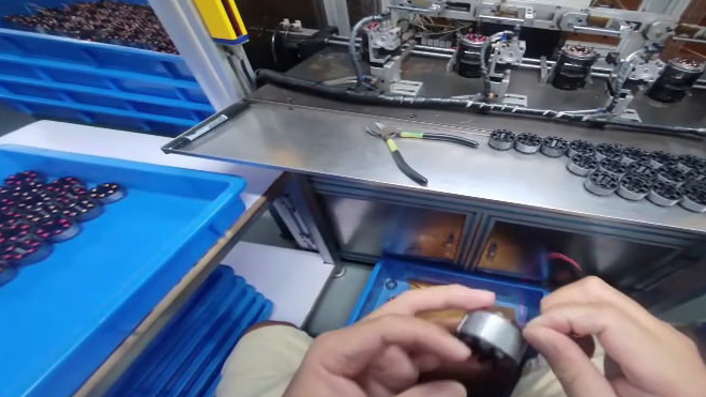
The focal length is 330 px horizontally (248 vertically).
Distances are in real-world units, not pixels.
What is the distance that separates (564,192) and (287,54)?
24.71 inches

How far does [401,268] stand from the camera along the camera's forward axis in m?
1.157

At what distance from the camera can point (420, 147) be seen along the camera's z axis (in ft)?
1.450

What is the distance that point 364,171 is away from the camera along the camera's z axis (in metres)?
0.428

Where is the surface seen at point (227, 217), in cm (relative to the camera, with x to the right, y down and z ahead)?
(-15.6, 2.5, 53.9)

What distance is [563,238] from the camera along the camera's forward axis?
3.329 feet

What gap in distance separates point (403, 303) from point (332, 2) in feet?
2.867

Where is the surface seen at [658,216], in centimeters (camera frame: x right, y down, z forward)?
(34.7, 3.9, 32.4)

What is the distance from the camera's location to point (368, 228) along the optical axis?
1.198 m

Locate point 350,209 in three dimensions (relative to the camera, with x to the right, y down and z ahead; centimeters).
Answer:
(0.2, 3.6, 107.4)

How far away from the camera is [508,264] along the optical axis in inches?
49.19

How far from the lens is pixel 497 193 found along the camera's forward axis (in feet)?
1.201

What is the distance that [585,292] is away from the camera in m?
0.172

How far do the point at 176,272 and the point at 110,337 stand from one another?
0.080 meters

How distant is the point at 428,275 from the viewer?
1132mm
